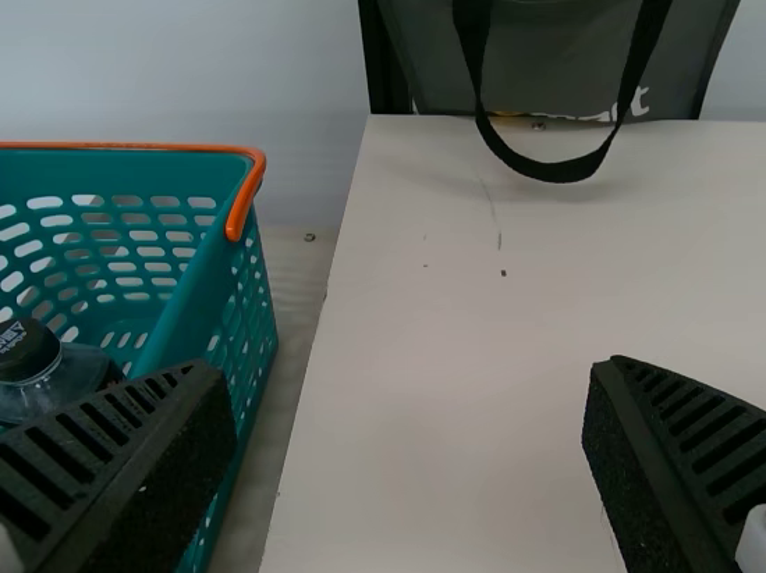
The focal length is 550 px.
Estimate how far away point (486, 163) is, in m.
0.490
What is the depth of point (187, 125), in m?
0.745
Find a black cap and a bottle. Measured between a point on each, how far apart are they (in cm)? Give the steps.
Black cap: at (29, 346), depth ≈ 32.7 cm
Bottle: at (48, 374), depth ≈ 33.9 cm
Difference across the image ≈ 1.8 cm
Depth difference = 33.9 - 32.7 = 1.2 cm
Total distance = √(difference across the image² + depth difference²) = √(1.8² + 1.2²) = 2.2 cm
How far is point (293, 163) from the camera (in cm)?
78.8
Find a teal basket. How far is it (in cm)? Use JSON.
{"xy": [119, 256], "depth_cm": 50.8}
